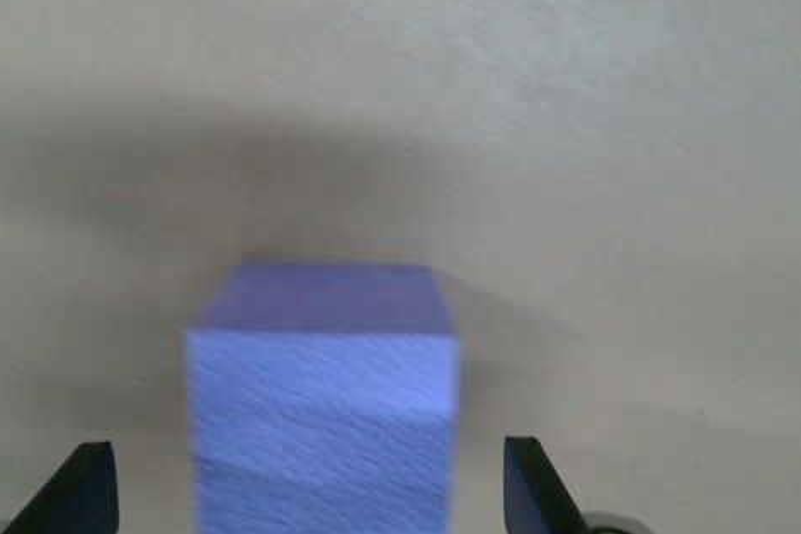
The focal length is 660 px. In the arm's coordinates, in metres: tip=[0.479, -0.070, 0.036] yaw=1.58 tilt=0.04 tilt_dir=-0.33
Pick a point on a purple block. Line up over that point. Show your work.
Purple block: pixel (325, 415)
Where the gripper would land: (311, 453)
Error right in the picture ~ 0.005 m
Error up in the picture ~ 0.018 m
Picture right, in the arm's axes = (cos(yaw), sin(yaw)) = (cos(1.58), sin(1.58)) = (-0.009, 1.000)
Picture up, in the arm's axes = (-sin(yaw), cos(yaw)) = (-1.000, -0.009)
Move = error right * picture right + error up * picture up = 0.005 * (-0.009, 1.000) + 0.018 * (-1.000, -0.009) = (-0.018, 0.005) m
Target = tip + move = (0.479, -0.070) + (-0.018, 0.005) = (0.461, -0.065) m
Length of the move = sqrt((-0.018)**2 + 0.005**2) = 0.019 m
Lined up to begin with (within 0.02 m)? 0.019 < 0.02, so yes
